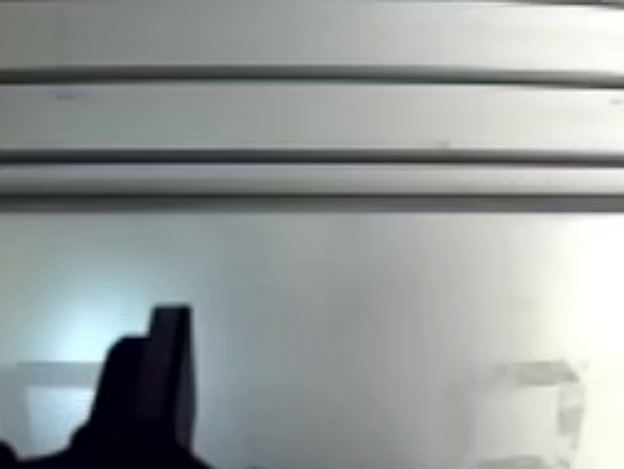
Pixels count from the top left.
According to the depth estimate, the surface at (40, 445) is 613 mm from the camera.
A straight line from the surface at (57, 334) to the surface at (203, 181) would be 136 mm long.
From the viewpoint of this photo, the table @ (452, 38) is 529 mm away.
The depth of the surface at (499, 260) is 581 mm.
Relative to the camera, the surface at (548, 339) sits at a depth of 609 mm.
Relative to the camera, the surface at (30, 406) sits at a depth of 599 mm.
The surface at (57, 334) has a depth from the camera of 576 mm.
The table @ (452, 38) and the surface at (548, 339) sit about 211 mm from each other.
